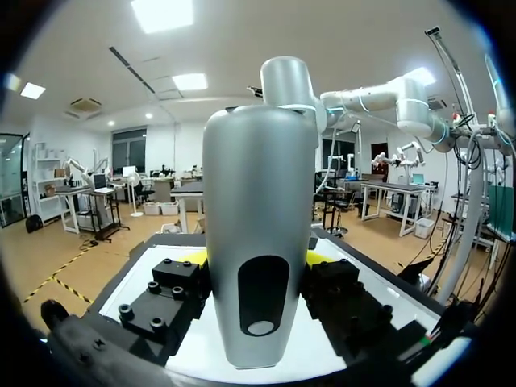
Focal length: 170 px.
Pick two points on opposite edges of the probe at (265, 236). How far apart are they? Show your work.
Real span: about 5.0 cm
Opposite edges: (205, 236), (308, 236)
Apparent span = 308 - 205 = 103 px
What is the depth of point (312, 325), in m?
0.19
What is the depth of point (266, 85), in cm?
27.6
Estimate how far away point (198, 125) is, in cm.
471.6
